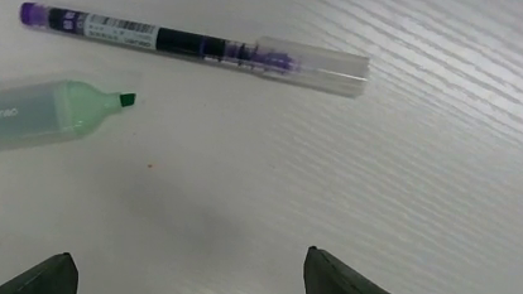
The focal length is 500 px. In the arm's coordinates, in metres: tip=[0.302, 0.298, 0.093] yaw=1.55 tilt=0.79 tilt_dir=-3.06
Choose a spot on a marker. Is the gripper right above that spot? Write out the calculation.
Marker: at (321, 68)
Spot straight below the gripper: (211, 229)
Error right in the image ≈ 0.045 m
Error up in the image ≈ 0.065 m
Image right, in the arm's axes = (cos(yaw), sin(yaw)) = (cos(1.55), sin(1.55)) = (0.021, 1.000)
Image up, in the arm's axes = (-sin(yaw), cos(yaw)) = (-1.000, 0.021)
Move = error right × image right + error up × image up = 0.045 × (0.021, 1.000) + 0.065 × (-1.000, 0.021) = (-0.064, 0.046) m
New position = tip + move = (0.302, 0.298) + (-0.064, 0.046) = (0.238, 0.344) m
Distance to move = √((-0.064)² + 0.046²) = 0.079 m
Lined up (within 0.02 m)? 0.079 ≥ 0.02, so no
